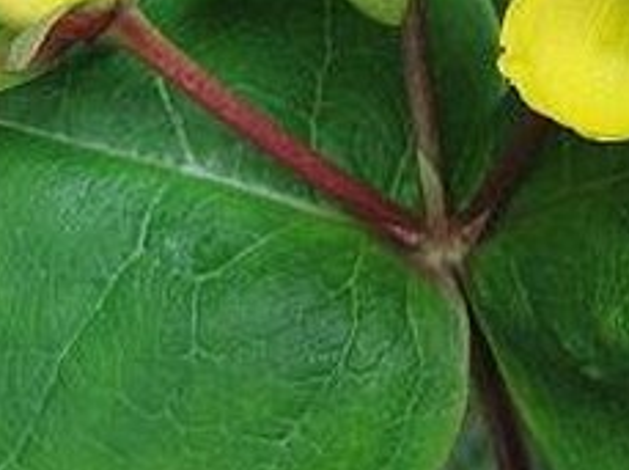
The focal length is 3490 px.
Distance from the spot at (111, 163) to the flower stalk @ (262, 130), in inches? 0.4
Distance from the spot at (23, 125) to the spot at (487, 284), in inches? 1.1
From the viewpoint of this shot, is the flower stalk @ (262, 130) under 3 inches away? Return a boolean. false
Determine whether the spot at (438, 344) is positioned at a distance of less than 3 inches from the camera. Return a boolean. false
